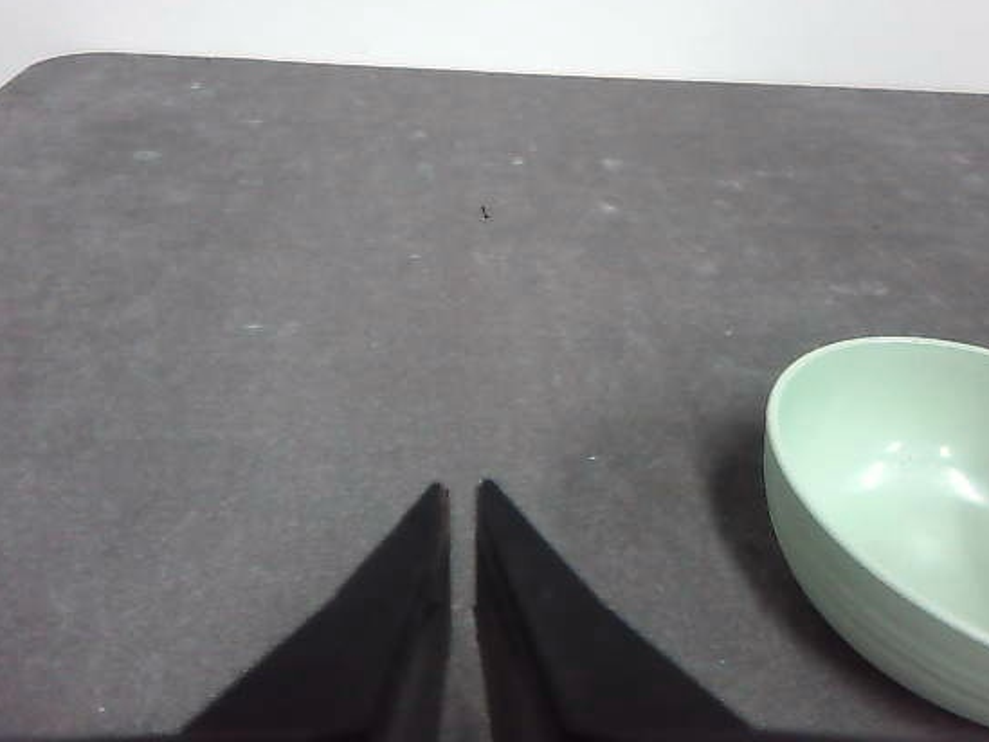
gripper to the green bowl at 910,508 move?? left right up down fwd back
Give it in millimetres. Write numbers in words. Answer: right one hundred fifty-four millimetres, then down ninety-four millimetres, then forward one hundred thirty-nine millimetres
